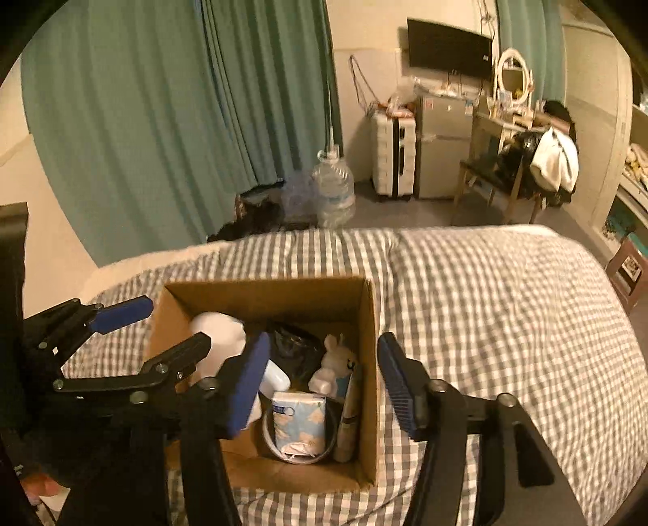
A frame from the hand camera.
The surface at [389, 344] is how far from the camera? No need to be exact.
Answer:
0.11 meters.
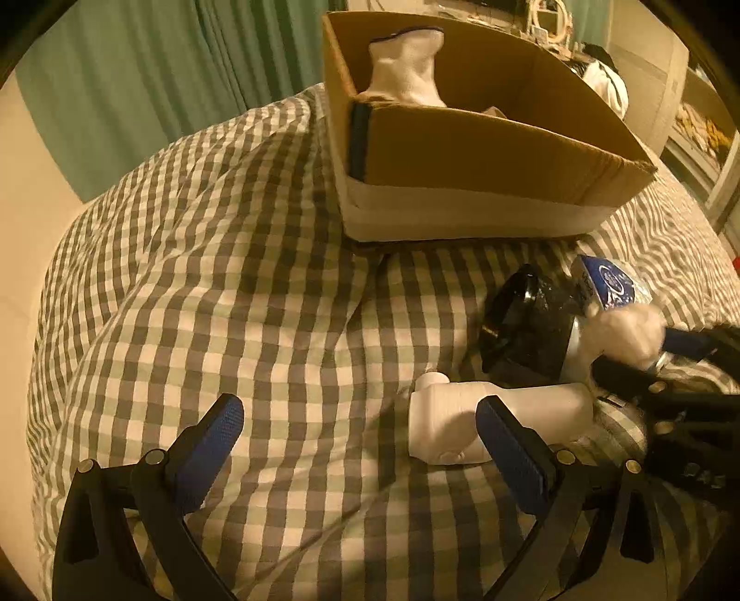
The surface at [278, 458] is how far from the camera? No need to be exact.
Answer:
0.13 meters.
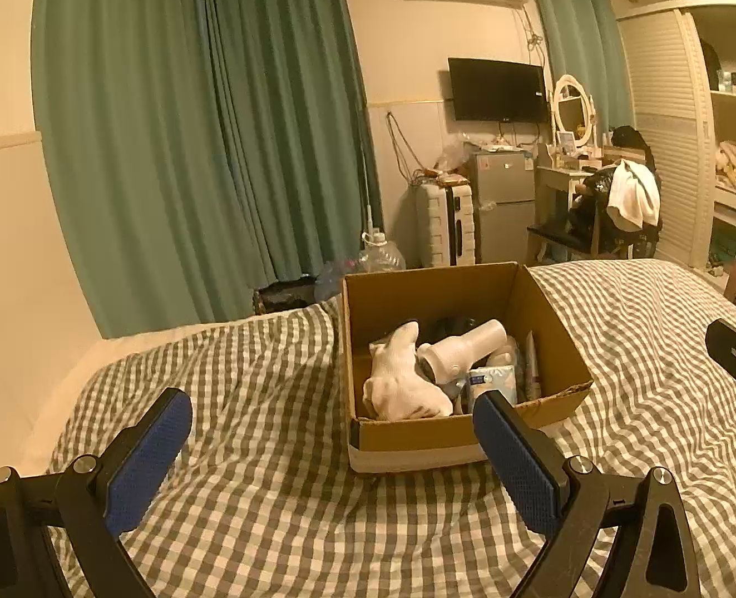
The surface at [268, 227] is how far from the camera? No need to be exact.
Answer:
2.20 meters.
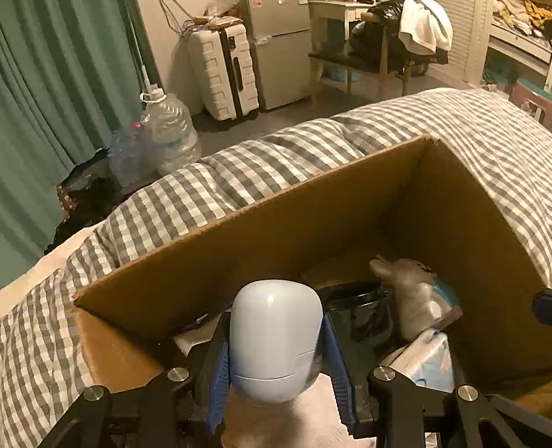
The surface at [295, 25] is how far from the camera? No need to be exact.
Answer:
1.43 meters.
